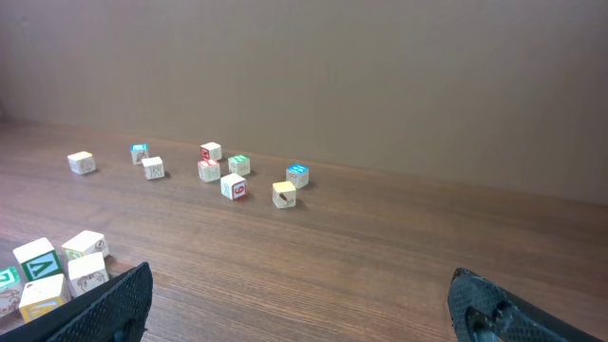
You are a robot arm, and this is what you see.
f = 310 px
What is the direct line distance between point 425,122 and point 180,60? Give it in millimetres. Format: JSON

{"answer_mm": 506}

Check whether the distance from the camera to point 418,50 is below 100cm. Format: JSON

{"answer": true}

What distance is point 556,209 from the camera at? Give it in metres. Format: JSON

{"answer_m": 0.508}

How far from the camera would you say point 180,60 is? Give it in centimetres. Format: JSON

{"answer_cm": 64.4}

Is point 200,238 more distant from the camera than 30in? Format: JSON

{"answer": false}

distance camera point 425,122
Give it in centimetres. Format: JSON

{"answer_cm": 55.8}

